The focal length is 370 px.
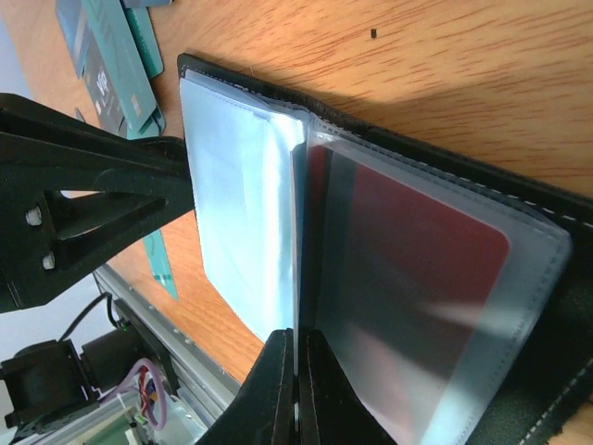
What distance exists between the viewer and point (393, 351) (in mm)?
97

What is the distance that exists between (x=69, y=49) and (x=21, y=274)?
0.715 ft

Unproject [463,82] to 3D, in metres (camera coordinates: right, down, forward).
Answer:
(0.032, -0.026, 0.069)

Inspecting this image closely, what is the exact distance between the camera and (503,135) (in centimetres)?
6.6

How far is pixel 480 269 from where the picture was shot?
0.069 meters

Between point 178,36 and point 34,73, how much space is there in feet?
1.444

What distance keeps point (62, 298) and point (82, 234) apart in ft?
2.085

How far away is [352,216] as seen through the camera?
0.301 ft

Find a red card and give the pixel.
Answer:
(417,278)

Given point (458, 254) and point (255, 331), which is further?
point (255, 331)

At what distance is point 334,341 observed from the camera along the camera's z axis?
11.8 cm

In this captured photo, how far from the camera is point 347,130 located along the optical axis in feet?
0.301

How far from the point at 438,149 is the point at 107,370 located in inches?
17.86

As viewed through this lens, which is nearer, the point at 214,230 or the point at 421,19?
the point at 421,19

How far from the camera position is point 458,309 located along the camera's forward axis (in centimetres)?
7.6

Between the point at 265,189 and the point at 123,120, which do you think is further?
the point at 123,120

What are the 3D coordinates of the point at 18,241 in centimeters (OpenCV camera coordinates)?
(-9.8, 0.8, 12.8)

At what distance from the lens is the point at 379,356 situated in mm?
102
